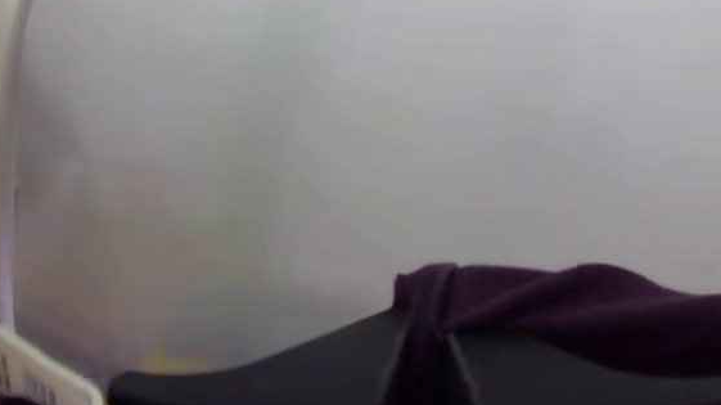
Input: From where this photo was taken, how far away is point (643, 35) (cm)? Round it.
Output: 56 cm
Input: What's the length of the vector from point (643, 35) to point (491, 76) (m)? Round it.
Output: 0.27 m
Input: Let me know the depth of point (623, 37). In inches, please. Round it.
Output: 22 in
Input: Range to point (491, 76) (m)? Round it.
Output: 0.60 m
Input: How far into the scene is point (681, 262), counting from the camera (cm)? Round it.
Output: 66 cm
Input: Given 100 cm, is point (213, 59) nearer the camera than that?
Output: yes
